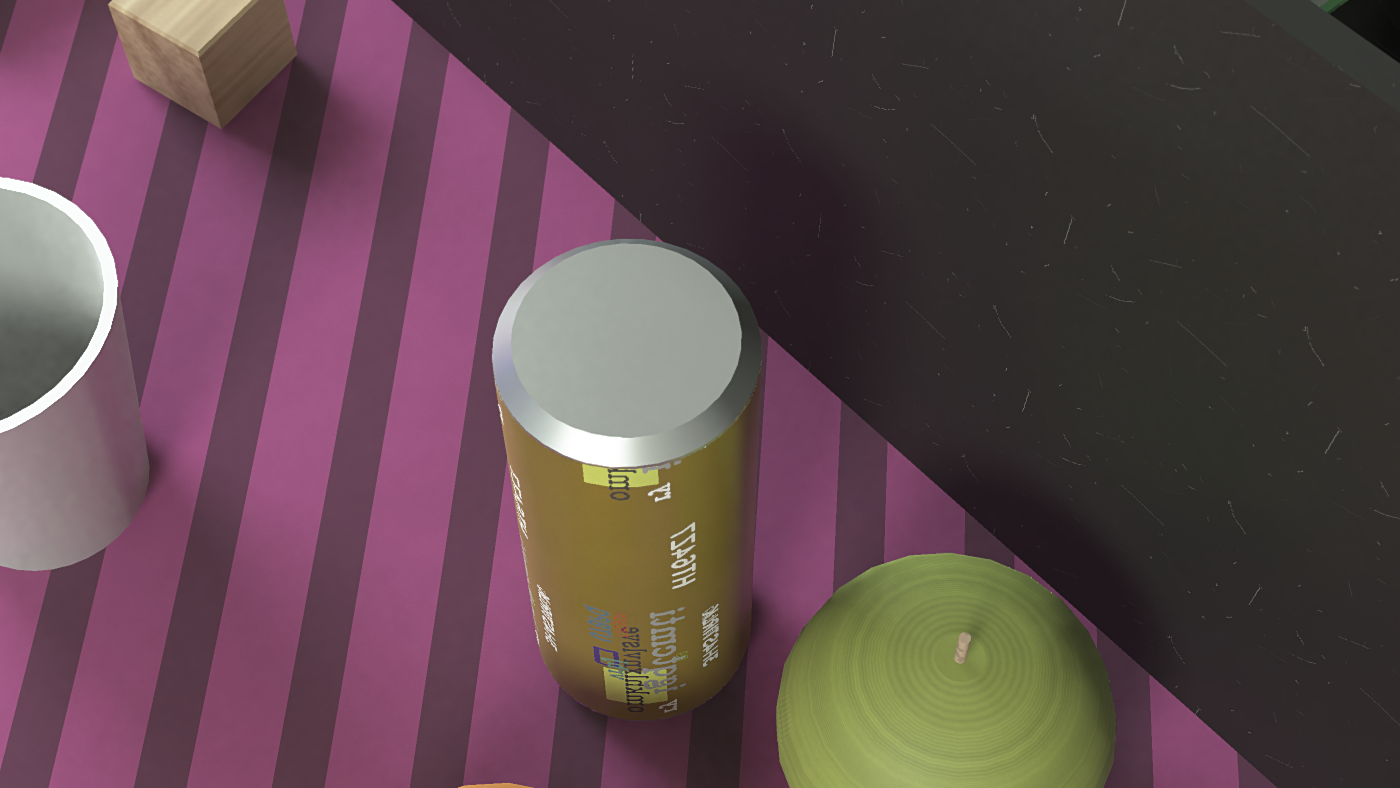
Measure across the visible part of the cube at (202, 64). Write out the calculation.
Real size ≈ 4.4 cm
Edges: (129, 64), (286, 64)
Apparent size = 286 - 129 = 157 px
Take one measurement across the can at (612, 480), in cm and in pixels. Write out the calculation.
Real size ≈ 5.1 cm
Edges: (511, 480), (756, 480)
Apparent size = 756 - 511 = 245 px
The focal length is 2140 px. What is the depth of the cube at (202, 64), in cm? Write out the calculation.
Depth = focal length · real size / apparent size = 2140 · 4.4 / 157 = 60.0 cm
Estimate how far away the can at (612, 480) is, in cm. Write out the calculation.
Depth = focal length · real size / apparent size = 2140 · 5.1 / 245 = 44.5 cm
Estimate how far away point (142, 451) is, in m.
0.54
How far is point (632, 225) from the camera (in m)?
0.59
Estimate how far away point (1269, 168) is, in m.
0.37
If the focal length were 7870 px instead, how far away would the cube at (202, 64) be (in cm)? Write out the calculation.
Depth = focal length · real size / apparent size = 7870 · 4.4 / 157 = 220.6 cm
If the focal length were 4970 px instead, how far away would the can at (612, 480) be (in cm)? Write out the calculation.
Depth = focal length · real size / apparent size = 4970 · 5.1 / 245 = 103.5 cm
